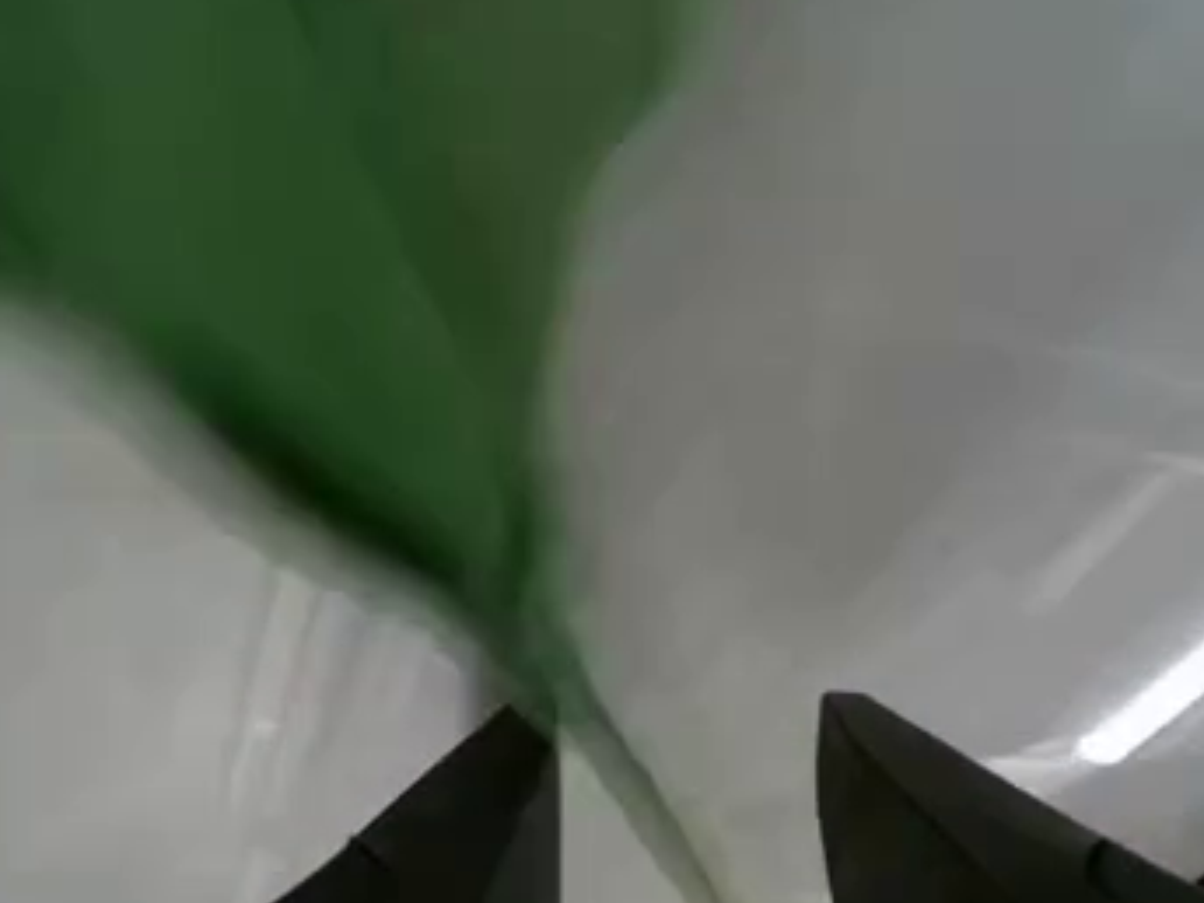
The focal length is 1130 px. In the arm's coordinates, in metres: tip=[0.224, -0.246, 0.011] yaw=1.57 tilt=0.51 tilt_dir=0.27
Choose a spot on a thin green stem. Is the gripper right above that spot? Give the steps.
Thin green stem: at (656, 845)
Spot straight below the gripper: (659, 611)
Error right in the image: about 0.003 m
Error up in the image: about -0.053 m
Image right, in the arm's axes = (cos(yaw), sin(yaw)) = (cos(1.57), sin(1.57)) = (0.001, 1.000)
Image up, in the arm's axes = (-sin(yaw), cos(yaw)) = (-1.000, 0.001)
Move = error right * image right + error up * image up = 0.003 * (0.001, 1.000) + (-0.053) * (-1.000, 0.001) = (0.053, 0.003) m
Goal = tip + move = (0.224, -0.246) + (0.053, 0.003) = (0.277, -0.243) m
Distance to move = sqrt(0.053^2 + 0.003^2) = 0.053 m
Lined up (within 0.02 m)? 0.053 >= 0.02, so no
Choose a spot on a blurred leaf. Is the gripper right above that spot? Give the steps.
Blurred leaf: at (257, 239)
Spot straight below the gripper: (659, 611)
Error right in the image: about -0.032 m
Error up in the image: about 0.047 m
Image right, in the arm's axes = (cos(yaw), sin(yaw)) = (cos(1.57), sin(1.57)) = (0.001, 1.000)
Image up, in the arm's axes = (-sin(yaw), cos(yaw)) = (-1.000, 0.001)
Move = error right * image right + error up * image up = -0.032 * (0.001, 1.000) + 0.047 * (-1.000, 0.001) = (-0.047, -0.032) m
Goal = tip + move = (0.224, -0.246) + (-0.047, -0.032) = (0.177, -0.278) m
Distance to move = sqrt((-0.047)^2 + (-0.032)^2) = 0.057 m
Lined up (within 0.02 m)? 0.057 >= 0.02, so no
